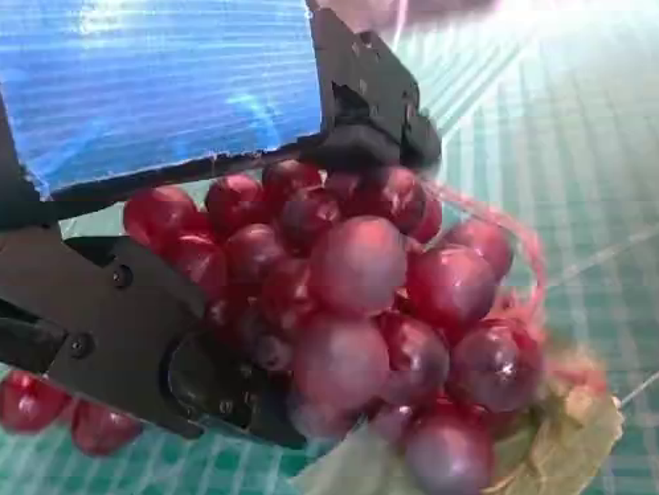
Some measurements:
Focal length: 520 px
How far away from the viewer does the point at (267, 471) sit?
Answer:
0.124 metres
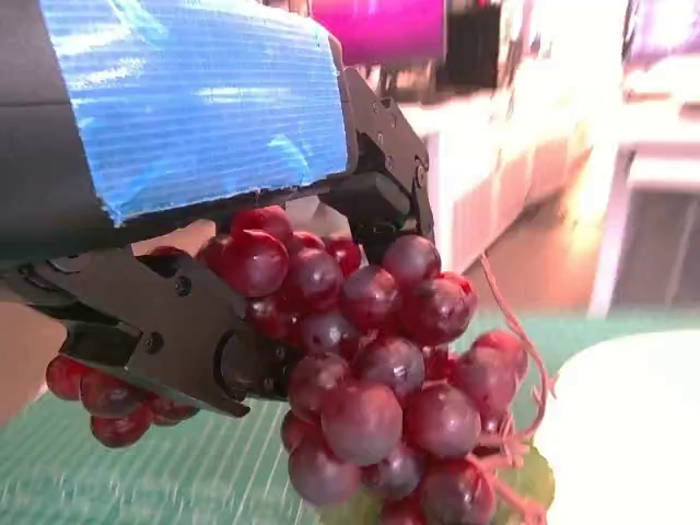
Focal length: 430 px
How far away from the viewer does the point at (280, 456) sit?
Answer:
0.239 metres
